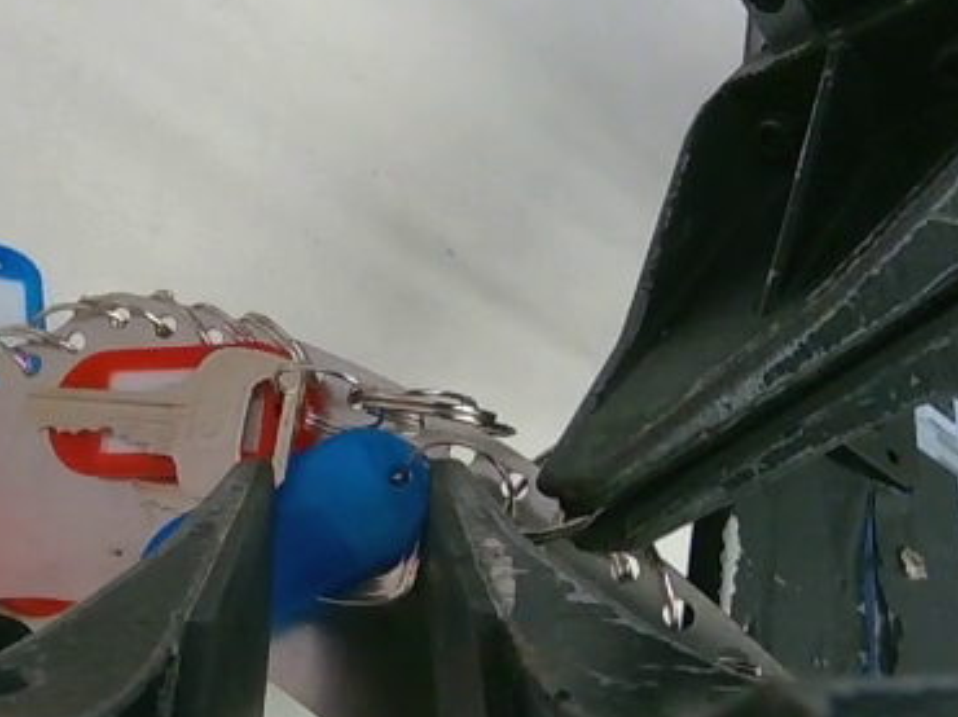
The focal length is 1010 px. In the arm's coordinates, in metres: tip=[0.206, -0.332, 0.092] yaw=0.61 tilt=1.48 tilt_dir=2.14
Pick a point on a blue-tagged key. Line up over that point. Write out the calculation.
Blue-tagged key: pixel (350, 518)
Spot straight below the gripper: (346, 480)
Offset right in the image: about -0.004 m
Offset up in the image: about -0.011 m
Image right, in the arm's axes = (cos(yaw), sin(yaw)) = (cos(0.61), sin(0.61)) = (0.820, 0.573)
Image up, in the arm's axes = (-sin(yaw), cos(yaw)) = (-0.573, 0.820)
Move = offset right * image right + offset up * image up = -0.004 * (0.820, 0.573) + (-0.011) * (-0.573, 0.820) = (0.003, -0.011) m
New position = tip + move = (0.206, -0.332) + (0.003, -0.011) = (0.209, -0.343) m
Length of the move = sqrt(0.003^2 + (-0.011)^2) = 0.011 m
Already lined up (within 0.02 m)? 0.011 < 0.02, so yes
